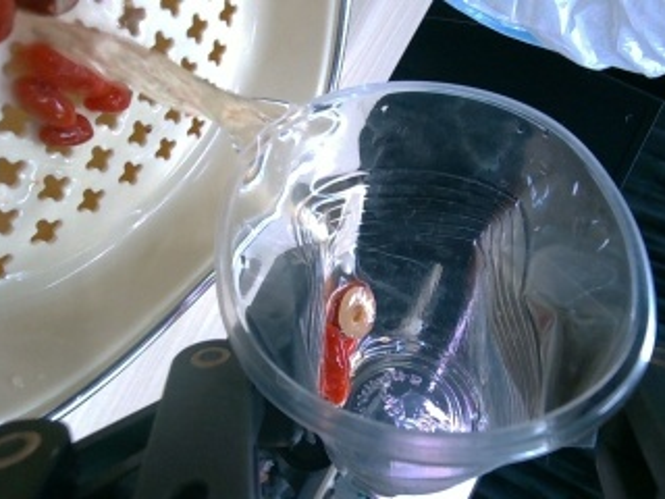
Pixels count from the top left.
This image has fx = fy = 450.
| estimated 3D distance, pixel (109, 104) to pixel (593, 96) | 168.2 centimeters. |
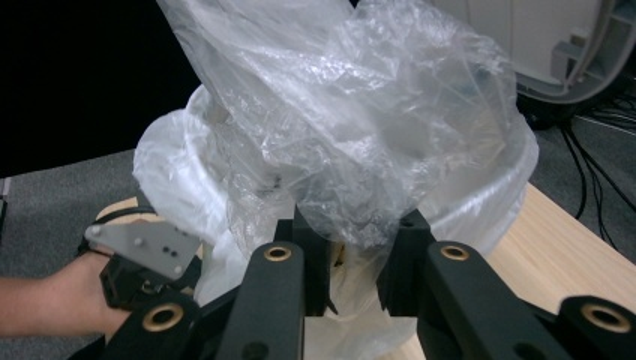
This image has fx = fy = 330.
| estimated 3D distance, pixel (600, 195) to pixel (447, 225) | 161.6 centimeters. |
